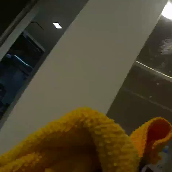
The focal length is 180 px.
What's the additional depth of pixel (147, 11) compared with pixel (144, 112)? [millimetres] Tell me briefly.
About 173 mm further away.

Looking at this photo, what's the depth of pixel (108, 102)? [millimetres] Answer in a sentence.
The depth is 301 mm.

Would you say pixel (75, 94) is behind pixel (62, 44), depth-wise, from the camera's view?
No.

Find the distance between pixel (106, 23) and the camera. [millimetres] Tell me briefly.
435 mm from the camera.

